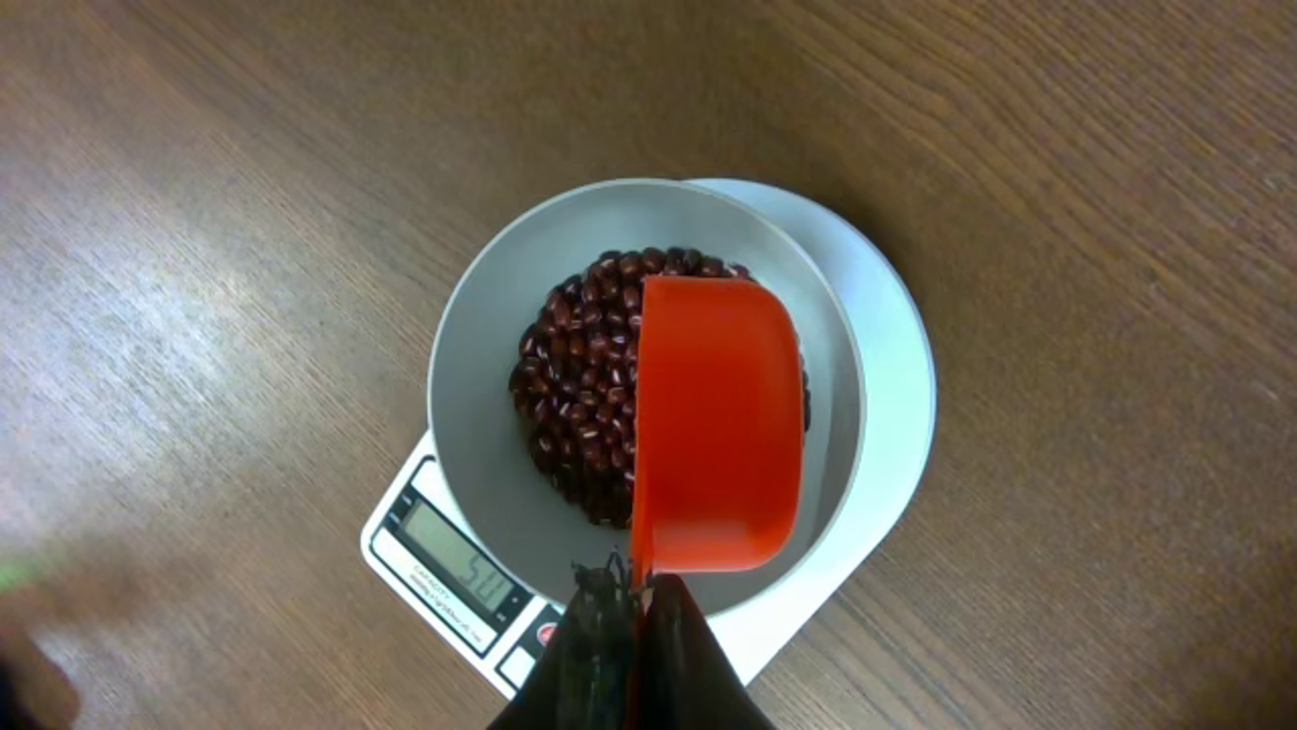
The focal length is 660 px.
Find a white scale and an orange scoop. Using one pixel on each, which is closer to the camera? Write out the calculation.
White scale: pixel (493, 619), depth ≈ 26.0 cm
Orange scoop: pixel (718, 388), depth ≈ 10.9 cm
Compare the depths: 10.9 < 26.0
Closer: orange scoop
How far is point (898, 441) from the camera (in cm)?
20.4
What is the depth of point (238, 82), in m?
0.30
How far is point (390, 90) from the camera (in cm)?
28.4
